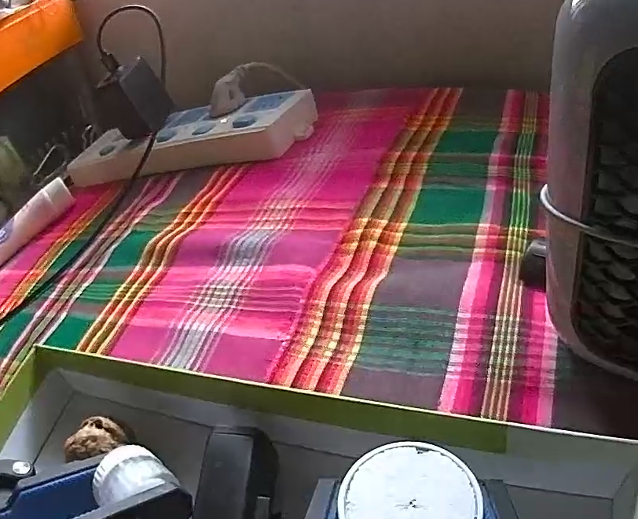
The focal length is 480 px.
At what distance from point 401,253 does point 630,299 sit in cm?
12.1

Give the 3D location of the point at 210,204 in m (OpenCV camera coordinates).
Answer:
(-0.072, -0.038, 0.316)

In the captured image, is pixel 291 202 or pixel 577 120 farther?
pixel 291 202

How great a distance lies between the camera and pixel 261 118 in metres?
0.350

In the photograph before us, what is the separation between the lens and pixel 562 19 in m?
0.104

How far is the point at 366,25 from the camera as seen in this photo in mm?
421

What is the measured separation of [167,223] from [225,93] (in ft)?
0.432

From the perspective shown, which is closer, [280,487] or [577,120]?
[577,120]

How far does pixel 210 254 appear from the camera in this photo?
0.266 meters

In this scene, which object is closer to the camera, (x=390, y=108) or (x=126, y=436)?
(x=126, y=436)

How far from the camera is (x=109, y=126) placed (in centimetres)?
58.9

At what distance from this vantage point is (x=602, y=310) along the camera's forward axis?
12.4 centimetres

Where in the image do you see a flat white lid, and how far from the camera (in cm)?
[409,513], 9.5 cm

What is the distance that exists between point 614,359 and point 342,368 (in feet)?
0.325

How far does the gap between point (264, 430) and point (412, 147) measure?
218mm

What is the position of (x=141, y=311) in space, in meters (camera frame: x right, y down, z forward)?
(-0.096, 0.023, 0.247)

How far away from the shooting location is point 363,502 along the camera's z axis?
10.1 cm

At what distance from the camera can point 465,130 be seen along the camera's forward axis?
31.4 cm
